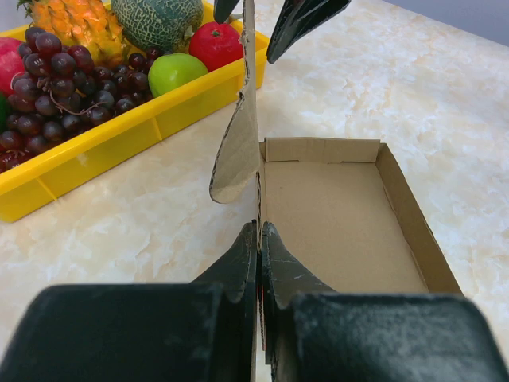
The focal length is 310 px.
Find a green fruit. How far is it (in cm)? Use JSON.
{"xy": [172, 71], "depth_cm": 34.7}
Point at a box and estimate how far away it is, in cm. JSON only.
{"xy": [338, 200], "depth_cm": 32.7}
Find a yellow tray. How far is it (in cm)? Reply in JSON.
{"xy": [34, 183], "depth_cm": 28.2}
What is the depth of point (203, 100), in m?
0.370
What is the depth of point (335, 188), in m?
0.338
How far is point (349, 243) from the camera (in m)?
0.298
